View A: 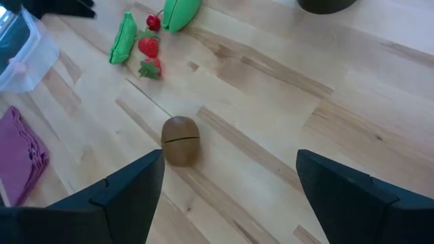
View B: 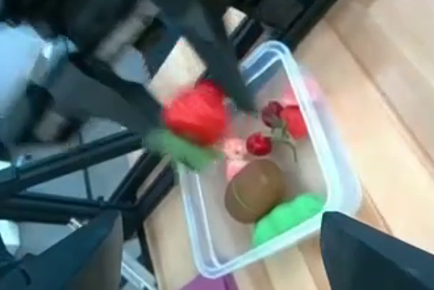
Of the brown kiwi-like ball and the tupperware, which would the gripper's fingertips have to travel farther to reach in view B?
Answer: The brown kiwi-like ball
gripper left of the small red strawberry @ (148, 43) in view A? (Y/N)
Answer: N
